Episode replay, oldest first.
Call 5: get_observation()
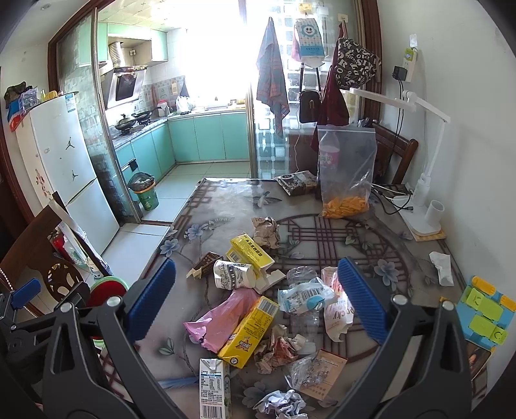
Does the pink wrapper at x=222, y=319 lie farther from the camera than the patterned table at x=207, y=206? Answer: no
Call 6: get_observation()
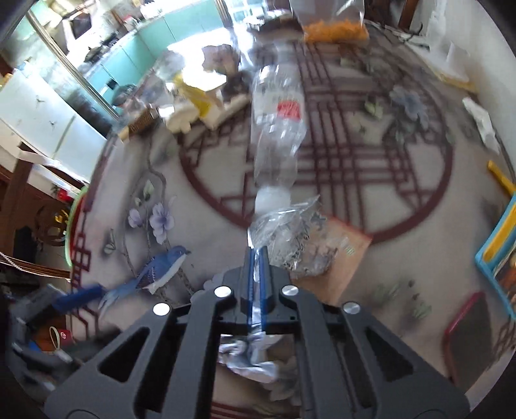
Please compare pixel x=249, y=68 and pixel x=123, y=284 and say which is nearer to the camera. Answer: Between pixel x=249, y=68 and pixel x=123, y=284, the one more in the foreground is pixel x=123, y=284.
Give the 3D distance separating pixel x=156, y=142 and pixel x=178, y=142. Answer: As the crow flies, pixel x=156, y=142 to pixel x=178, y=142 is 50 mm.
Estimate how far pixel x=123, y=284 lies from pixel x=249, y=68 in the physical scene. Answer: The straight-line distance between pixel x=249, y=68 and pixel x=123, y=284 is 413 mm.
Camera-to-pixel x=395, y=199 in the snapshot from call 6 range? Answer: Pixel x=395, y=199 in the snapshot from call 6 has a depth from the camera of 174 mm.
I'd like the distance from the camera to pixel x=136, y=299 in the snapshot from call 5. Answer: Pixel x=136, y=299 in the snapshot from call 5 appears at a camera distance of 68 mm.
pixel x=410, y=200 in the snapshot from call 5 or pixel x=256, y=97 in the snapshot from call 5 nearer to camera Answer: Of pixel x=256, y=97 in the snapshot from call 5 and pixel x=410, y=200 in the snapshot from call 5, the one nearer the lens is pixel x=410, y=200 in the snapshot from call 5.
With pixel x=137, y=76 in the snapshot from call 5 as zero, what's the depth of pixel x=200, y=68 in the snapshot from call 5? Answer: The depth of pixel x=200, y=68 in the snapshot from call 5 minus the depth of pixel x=137, y=76 in the snapshot from call 5 comes out to 501 mm.
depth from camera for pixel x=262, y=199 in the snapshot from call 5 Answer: The image puts pixel x=262, y=199 in the snapshot from call 5 at a depth of 672 mm.
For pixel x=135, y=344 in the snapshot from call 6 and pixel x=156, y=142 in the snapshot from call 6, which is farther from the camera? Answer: Between pixel x=156, y=142 in the snapshot from call 6 and pixel x=135, y=344 in the snapshot from call 6, the one that lies farther from the camera is pixel x=156, y=142 in the snapshot from call 6.
